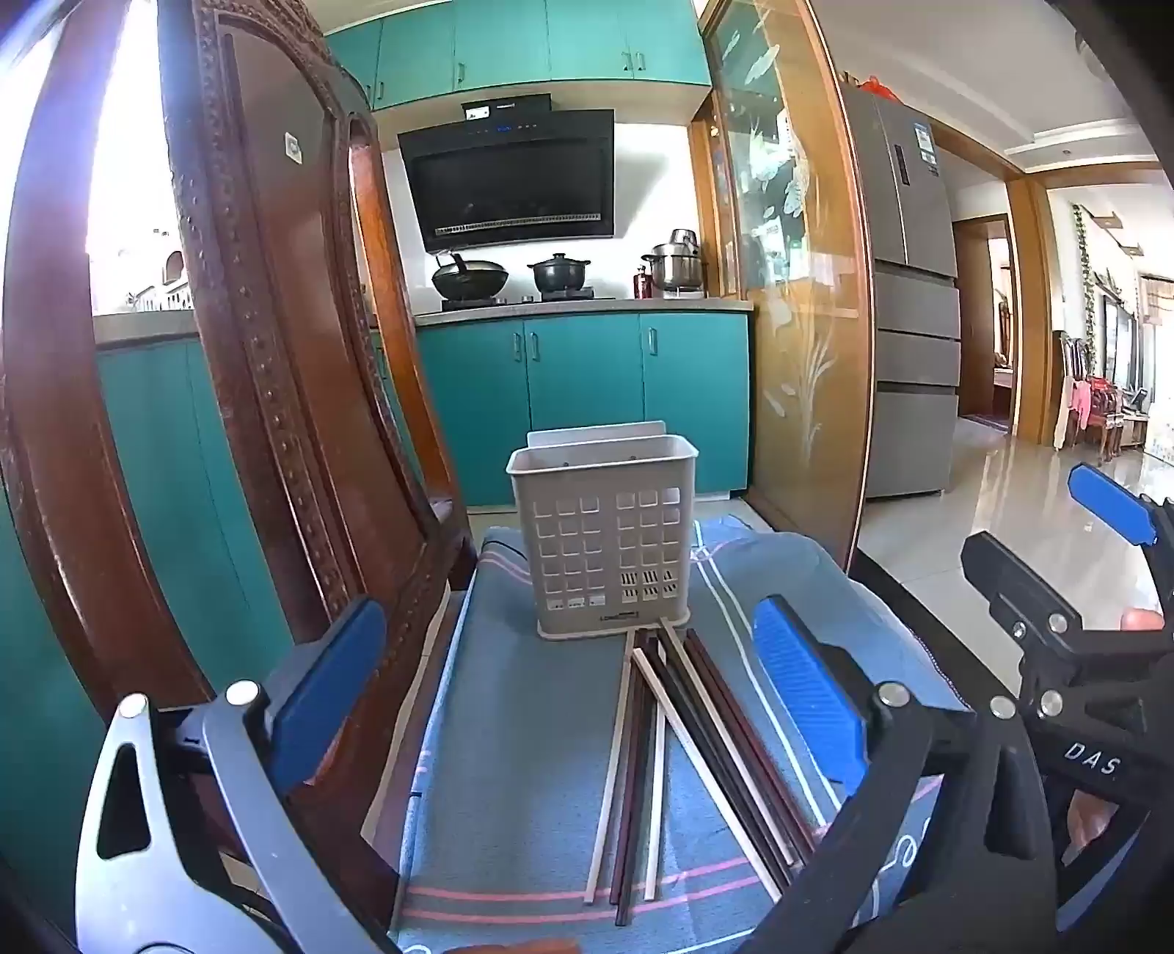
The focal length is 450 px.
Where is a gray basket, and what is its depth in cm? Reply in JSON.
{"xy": [605, 511], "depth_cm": 33.3}
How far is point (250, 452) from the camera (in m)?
0.168
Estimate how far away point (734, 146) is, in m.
1.388
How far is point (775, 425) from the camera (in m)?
1.466
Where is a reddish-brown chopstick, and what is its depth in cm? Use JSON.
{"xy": [760, 763], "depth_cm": 21.2}
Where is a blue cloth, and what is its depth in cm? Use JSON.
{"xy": [499, 836], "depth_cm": 18.3}
